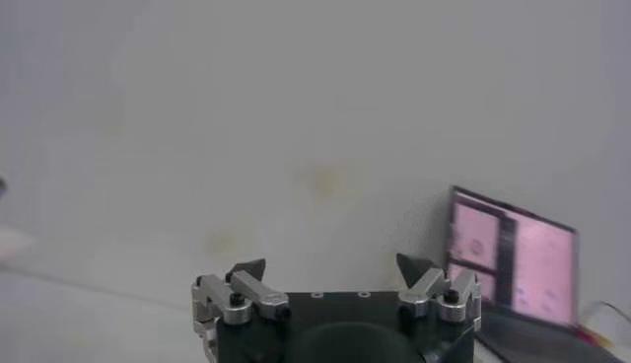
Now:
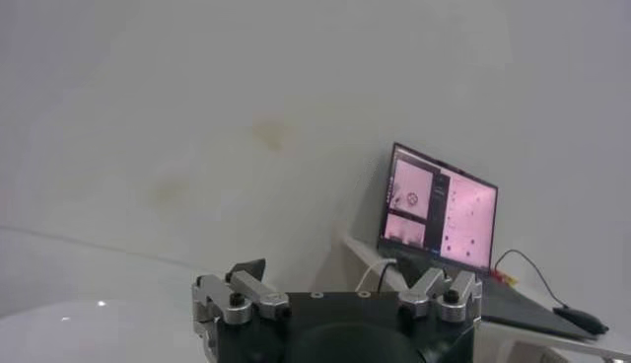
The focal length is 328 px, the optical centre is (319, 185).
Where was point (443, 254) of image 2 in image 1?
[516, 309]
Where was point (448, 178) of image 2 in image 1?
[515, 221]
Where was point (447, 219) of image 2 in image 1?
[518, 269]
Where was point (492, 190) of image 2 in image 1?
[568, 234]
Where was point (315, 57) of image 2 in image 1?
[365, 103]
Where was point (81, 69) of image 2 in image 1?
[144, 129]
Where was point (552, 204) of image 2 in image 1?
out of view
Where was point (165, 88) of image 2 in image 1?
[219, 142]
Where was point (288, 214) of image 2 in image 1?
[341, 265]
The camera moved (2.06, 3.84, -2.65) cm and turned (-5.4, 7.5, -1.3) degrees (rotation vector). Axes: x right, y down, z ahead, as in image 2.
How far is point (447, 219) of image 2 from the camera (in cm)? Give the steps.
Same point in image 1: (518, 269)
Lens distortion: small
Without the rotation = (518, 269) rotated by (5.4, -7.5, 1.3) degrees = (459, 236)
Parallax in y = 236 − 219 = 17 px
Pixels from centre = 236 − 185 = 51 px
Depth = (focal length × move down − pixels from centre × move ahead) / parallax = (328 × 3.84 − 51 × (-2.65)) / 17 = (1259.52 − (-135.15)) / 17 = 1394.67 / 17 = 82.0 cm
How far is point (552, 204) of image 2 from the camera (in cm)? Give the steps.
Same point in image 1: out of view, so can't triangulate
Estimated depth ≈ 104.3 cm
